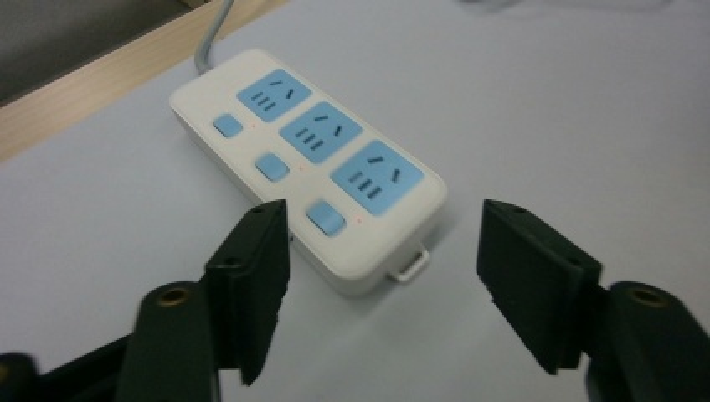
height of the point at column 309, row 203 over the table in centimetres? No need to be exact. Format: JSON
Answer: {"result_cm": 3}
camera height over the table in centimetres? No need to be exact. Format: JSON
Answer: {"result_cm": 18}
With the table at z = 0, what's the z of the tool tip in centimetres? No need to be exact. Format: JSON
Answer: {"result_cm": 8}
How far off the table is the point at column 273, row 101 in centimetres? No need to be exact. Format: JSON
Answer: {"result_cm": 3}
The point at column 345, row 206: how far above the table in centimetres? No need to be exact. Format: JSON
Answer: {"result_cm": 3}
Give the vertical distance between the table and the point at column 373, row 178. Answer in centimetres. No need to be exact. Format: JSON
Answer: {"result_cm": 3}
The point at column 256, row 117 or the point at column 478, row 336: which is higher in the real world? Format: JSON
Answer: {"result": "point at column 256, row 117"}
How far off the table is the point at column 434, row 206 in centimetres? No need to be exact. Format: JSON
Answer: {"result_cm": 3}
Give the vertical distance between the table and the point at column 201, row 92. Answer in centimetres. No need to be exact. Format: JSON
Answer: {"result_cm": 3}
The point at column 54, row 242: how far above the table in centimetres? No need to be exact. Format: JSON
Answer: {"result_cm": 0}
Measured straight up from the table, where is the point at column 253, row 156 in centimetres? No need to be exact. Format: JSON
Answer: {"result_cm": 3}
